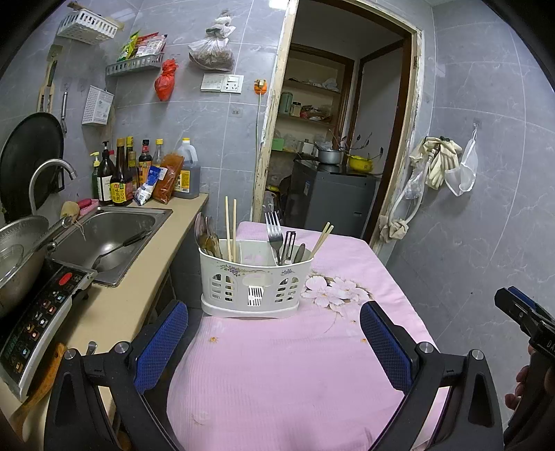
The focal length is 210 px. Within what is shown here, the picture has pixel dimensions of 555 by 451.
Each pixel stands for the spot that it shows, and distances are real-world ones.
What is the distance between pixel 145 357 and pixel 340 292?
1.535 feet

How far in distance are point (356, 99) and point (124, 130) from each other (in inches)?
77.05

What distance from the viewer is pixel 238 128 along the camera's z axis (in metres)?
0.79

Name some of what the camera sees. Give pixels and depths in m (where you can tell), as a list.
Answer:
- induction cooker [37,313]
- fork [274,232]: 0.371 m
- steel sink [111,235]: 0.645 m
- pink tablecloth [294,364]: 0.293 m
- beige counter [139,299]: 0.338 m
- white utensil caddy [255,284]: 0.329 m

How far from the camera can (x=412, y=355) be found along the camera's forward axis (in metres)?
0.06

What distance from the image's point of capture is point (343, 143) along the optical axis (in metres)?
1.94

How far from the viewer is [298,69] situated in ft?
5.48

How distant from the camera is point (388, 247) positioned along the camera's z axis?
44.74 inches

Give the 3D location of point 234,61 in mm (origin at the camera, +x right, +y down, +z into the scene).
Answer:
(-162, -739, 636)

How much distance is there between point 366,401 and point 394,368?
10.49 inches

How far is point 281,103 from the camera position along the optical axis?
1812 mm

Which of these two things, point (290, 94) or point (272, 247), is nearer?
point (272, 247)

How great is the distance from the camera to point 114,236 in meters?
0.65

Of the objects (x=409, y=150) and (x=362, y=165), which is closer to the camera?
(x=409, y=150)

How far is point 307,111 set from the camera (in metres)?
1.88

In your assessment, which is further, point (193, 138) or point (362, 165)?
point (362, 165)

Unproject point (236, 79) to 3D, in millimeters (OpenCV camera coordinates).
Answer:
(-153, -661, 676)

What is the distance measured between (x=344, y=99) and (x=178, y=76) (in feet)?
5.65
